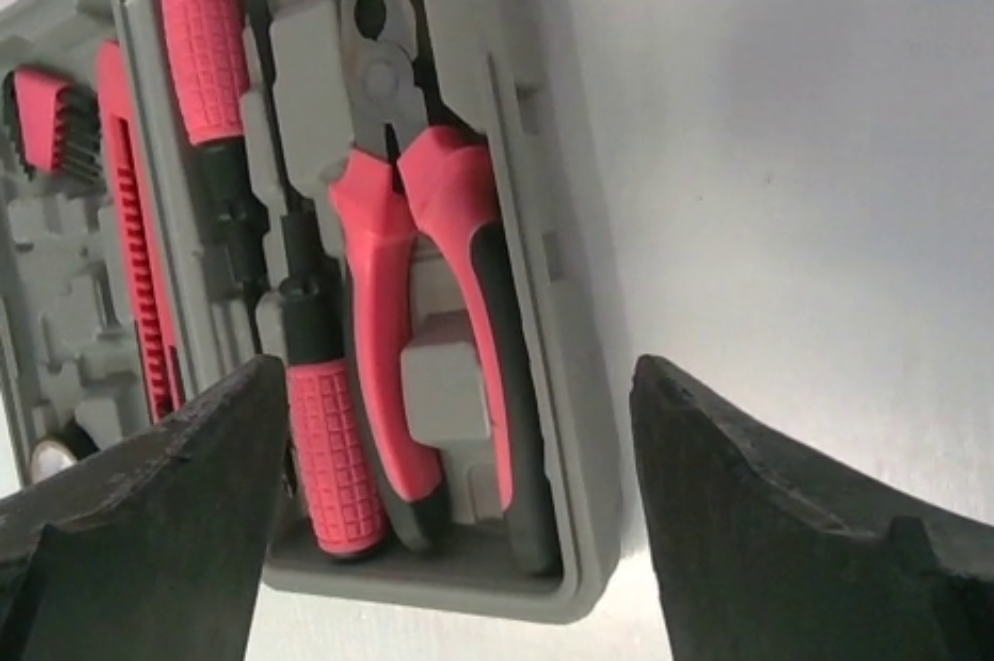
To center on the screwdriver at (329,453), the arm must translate left.
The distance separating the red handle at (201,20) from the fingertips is one hundred forty-eight millimetres.
